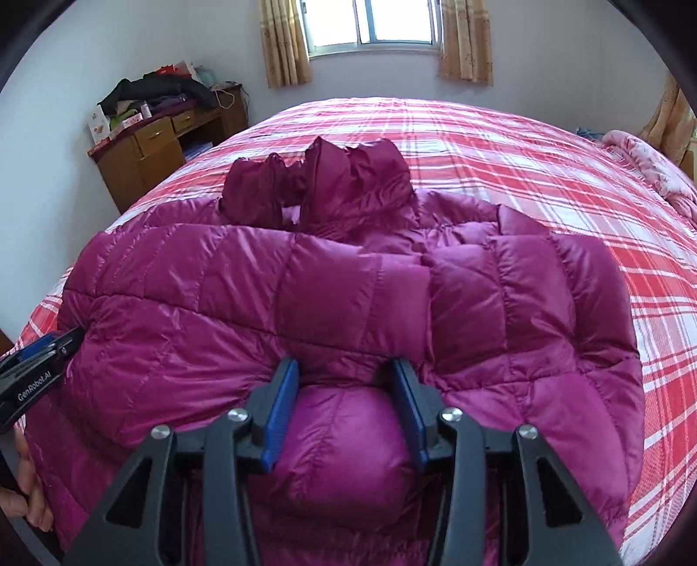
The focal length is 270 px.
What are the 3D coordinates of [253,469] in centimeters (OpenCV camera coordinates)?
(-2.6, 5.0, 6.4)

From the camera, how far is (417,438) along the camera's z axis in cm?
7.3

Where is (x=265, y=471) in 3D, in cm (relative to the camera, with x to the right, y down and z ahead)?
(-2.2, 5.1, 6.4)

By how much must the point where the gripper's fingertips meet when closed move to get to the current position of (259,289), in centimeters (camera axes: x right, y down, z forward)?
(-4.3, -4.1, 0.3)

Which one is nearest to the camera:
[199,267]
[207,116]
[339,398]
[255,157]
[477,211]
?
[339,398]

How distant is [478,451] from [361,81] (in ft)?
6.67

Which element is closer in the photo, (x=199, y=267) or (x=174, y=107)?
(x=199, y=267)

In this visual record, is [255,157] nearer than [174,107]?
Yes

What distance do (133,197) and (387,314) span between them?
176.8 centimetres

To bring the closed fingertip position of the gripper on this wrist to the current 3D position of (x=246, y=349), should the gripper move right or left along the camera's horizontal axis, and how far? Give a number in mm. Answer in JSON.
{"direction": "left", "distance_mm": 47}

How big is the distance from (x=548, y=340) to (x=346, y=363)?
0.10 m

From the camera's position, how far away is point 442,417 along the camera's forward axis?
0.07 meters

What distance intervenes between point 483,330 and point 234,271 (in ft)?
0.43

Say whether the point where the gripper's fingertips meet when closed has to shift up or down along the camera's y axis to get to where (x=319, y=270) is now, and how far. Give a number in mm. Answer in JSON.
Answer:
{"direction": "up", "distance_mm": 50}

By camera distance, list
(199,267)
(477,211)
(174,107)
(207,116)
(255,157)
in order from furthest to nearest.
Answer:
(207,116) → (174,107) → (255,157) → (477,211) → (199,267)

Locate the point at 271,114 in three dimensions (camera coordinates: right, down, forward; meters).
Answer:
(-0.550, -1.427, 1.694)

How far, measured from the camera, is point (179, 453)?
0.06 m

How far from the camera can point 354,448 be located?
8.7cm

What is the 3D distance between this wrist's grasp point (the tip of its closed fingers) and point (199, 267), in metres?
0.10

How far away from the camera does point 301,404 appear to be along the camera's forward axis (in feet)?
0.36

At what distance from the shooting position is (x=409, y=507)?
78mm

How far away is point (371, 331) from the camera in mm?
121

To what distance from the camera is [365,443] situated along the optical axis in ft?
0.29

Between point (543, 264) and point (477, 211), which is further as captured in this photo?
point (477, 211)

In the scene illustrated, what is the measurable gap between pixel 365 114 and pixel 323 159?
58.3cm

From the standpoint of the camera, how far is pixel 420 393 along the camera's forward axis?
0.09 metres

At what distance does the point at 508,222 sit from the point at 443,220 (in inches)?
2.08
